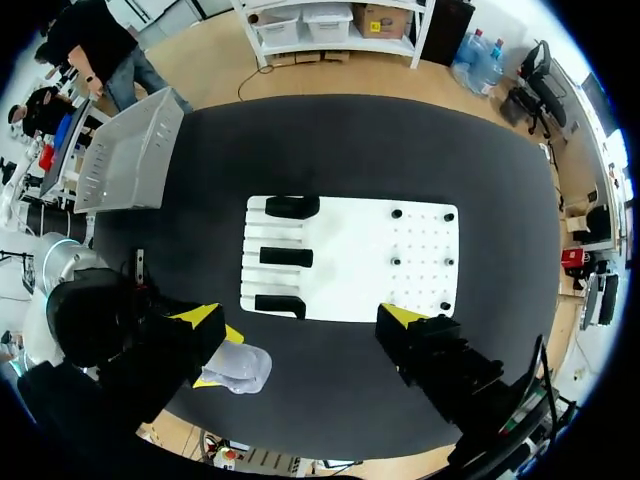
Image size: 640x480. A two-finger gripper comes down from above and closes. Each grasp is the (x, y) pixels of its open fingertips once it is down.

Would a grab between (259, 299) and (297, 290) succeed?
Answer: No

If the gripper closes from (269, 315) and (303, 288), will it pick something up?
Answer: No

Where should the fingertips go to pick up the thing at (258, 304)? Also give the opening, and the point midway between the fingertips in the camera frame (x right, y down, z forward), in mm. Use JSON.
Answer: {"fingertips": [[282, 317], [284, 286]], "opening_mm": 41, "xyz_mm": [-30, 86, 252]}

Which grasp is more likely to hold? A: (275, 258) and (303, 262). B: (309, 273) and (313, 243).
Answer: B

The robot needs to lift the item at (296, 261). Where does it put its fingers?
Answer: [[288, 273], [290, 239]]

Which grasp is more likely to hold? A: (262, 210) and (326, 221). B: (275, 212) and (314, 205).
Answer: A

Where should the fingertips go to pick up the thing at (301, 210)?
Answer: [[293, 228], [295, 189]]

